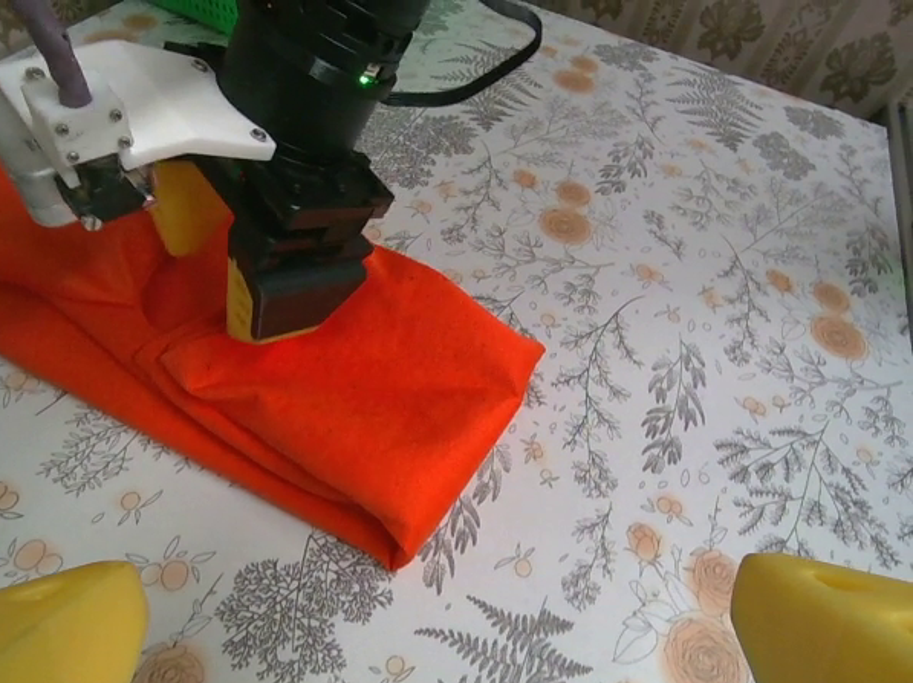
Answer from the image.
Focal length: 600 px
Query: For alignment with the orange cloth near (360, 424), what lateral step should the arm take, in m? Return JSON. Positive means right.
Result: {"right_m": -0.034}
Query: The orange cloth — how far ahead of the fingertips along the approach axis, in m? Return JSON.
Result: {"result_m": 0.168}
